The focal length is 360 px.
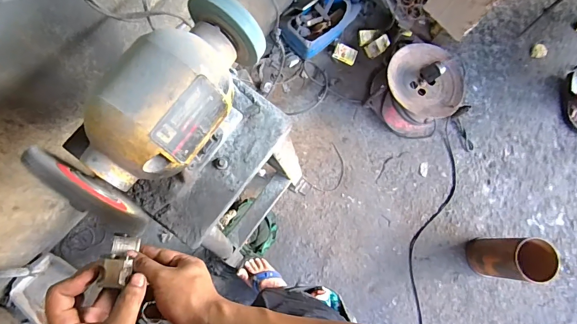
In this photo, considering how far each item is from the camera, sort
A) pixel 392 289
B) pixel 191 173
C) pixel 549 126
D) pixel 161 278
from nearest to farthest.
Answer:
pixel 161 278
pixel 191 173
pixel 392 289
pixel 549 126

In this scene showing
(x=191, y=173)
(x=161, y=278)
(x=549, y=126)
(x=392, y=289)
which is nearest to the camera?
(x=161, y=278)

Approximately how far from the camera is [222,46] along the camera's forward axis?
17.25 inches

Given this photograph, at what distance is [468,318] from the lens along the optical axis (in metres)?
1.34

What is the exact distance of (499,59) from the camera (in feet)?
5.01

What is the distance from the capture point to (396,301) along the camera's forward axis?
133.8 cm

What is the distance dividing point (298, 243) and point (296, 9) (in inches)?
35.16

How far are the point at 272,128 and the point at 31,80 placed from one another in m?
0.51

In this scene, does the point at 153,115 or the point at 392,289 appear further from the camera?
the point at 392,289

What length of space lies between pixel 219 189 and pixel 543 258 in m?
1.06

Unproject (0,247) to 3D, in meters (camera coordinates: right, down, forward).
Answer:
(-0.820, 0.245, 0.979)

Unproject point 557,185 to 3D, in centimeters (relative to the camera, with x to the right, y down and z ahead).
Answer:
(105.6, 9.6, 146.3)

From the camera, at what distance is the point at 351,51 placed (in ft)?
4.80

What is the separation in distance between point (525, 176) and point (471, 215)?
0.887ft

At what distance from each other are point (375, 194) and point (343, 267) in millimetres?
302

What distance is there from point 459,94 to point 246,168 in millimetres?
1046

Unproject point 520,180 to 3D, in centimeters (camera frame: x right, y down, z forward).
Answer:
(90.3, 7.6, 144.5)

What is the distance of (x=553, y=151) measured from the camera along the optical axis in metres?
1.49

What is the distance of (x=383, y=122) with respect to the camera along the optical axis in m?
1.42

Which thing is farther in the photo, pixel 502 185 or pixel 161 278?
pixel 502 185

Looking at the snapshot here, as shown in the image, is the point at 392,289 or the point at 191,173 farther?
the point at 392,289

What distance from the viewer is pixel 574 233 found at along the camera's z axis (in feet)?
4.70

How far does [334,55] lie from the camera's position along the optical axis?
1.46 metres
